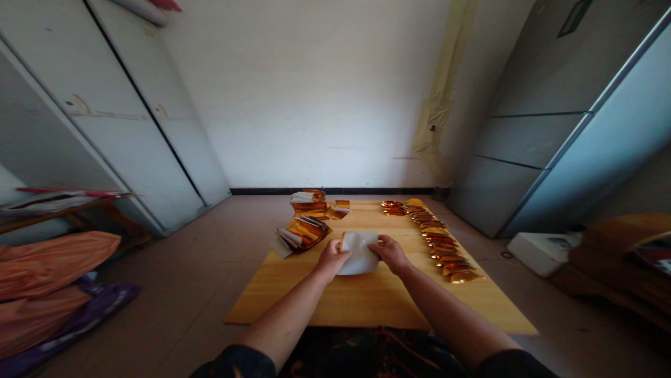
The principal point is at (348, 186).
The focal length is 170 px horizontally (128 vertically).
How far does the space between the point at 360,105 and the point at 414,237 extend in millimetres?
1578

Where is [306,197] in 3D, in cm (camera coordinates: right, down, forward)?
(-17.6, 6.0, 69.6)

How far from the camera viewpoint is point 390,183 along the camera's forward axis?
194.9 centimetres

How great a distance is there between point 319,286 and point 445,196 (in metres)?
1.817

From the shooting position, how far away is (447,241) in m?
0.544

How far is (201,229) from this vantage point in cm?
151.4

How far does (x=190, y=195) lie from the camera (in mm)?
1444

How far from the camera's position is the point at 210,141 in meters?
1.625

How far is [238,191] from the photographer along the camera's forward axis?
1985 millimetres

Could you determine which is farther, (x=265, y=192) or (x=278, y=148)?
(x=265, y=192)

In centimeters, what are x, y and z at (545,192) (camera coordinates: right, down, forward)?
(116.9, 4.7, 97.6)

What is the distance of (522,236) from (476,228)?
293 millimetres

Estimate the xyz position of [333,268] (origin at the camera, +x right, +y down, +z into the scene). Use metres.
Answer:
(-0.032, 0.239, 0.363)

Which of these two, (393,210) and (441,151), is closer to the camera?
(393,210)

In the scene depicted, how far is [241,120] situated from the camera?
1545 mm

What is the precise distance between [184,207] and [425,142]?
2.356 meters

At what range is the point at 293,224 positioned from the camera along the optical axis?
62.1cm

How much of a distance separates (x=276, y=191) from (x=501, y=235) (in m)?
2.176

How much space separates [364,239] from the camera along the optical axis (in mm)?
463

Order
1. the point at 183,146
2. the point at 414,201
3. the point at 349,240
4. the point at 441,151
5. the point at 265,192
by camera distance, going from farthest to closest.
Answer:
the point at 265,192
the point at 441,151
the point at 183,146
the point at 414,201
the point at 349,240

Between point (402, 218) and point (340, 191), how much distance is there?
54.57 inches

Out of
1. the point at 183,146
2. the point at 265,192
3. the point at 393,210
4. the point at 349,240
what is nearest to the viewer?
the point at 349,240

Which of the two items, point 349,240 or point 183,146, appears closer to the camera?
point 349,240
